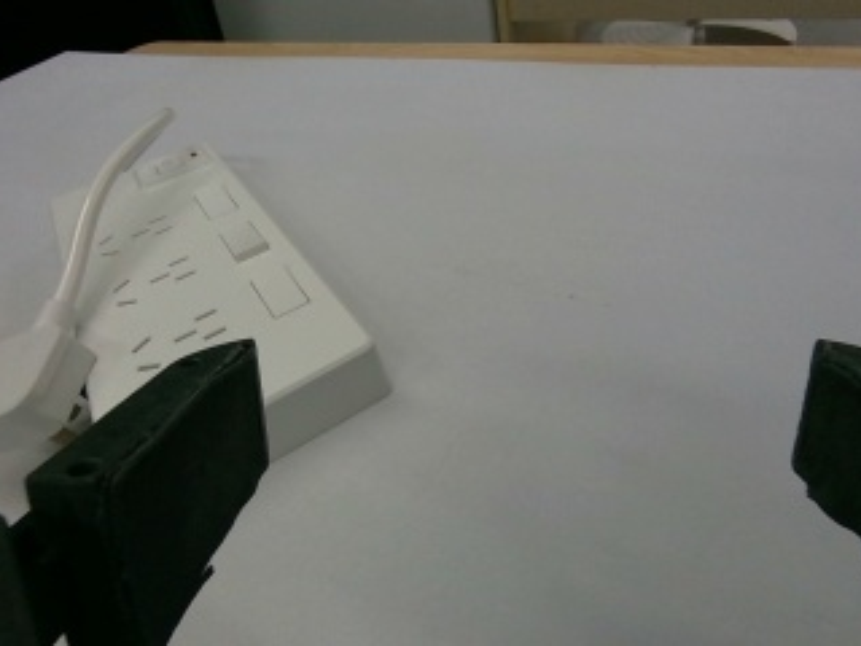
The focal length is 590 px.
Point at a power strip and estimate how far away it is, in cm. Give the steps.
Location: (200, 281)
Opposite edges: (94, 418), (298, 250)
Span in the image = √((298 − 94)² + (418 − 250)²) = 264 px
Real span ≈ 9.1 cm
Distance from the camera = focal length × real span / span in the image = 590 × 9.1 / 264 = 20.3 cm
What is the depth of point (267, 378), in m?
0.182
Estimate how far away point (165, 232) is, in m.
0.256
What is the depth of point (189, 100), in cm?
45.2
